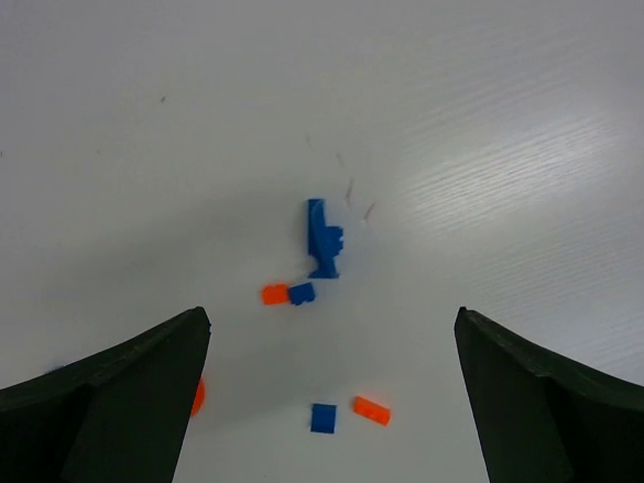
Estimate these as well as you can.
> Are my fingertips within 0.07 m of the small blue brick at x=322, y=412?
No
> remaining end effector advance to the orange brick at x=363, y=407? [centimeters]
Counting only the direction the gripper points, the orange brick at x=363, y=407 is ahead of the jaw tips by 2.7 cm.
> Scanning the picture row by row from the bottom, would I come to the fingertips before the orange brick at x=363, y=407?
No.
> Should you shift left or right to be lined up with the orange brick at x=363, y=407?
Relative to my fingers, the orange brick at x=363, y=407 is on my right.
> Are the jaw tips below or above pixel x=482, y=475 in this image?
In the image, the jaw tips are above pixel x=482, y=475.
